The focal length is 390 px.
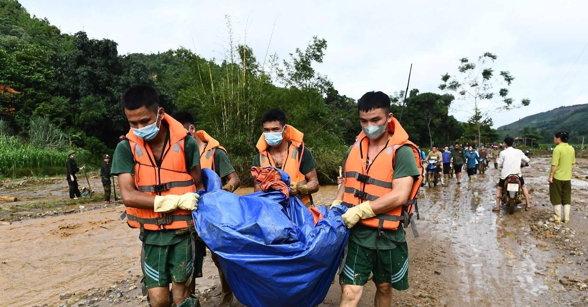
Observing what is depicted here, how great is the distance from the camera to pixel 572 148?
7419mm

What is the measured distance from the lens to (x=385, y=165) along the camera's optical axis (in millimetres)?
2766

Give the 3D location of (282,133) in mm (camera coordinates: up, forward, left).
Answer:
(200, 3864, 109)

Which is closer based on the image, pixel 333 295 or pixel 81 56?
pixel 333 295

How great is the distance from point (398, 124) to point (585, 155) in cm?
4928

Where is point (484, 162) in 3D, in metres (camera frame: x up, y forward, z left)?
(-0.43, 20.07, -9.73)

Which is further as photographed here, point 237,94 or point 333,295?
point 237,94

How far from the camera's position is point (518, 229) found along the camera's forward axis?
718cm

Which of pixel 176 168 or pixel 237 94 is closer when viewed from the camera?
pixel 176 168

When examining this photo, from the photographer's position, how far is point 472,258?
5.43 metres

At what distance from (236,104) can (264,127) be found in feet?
29.5

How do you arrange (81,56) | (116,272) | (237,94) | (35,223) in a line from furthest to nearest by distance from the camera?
1. (81,56)
2. (237,94)
3. (35,223)
4. (116,272)

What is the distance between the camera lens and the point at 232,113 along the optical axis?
1282 centimetres

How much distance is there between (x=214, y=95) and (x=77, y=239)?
6645 mm

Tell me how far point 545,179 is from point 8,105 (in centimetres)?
2856

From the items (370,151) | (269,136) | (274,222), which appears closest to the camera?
(274,222)

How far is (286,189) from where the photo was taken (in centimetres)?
301

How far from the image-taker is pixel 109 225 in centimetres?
822

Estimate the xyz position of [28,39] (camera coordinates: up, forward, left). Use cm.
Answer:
(857, 2908, 1997)

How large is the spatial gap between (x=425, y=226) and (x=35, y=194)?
12637 mm

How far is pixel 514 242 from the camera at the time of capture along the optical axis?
6264 mm

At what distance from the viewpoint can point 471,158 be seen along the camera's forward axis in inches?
582

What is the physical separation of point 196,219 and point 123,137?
94 cm
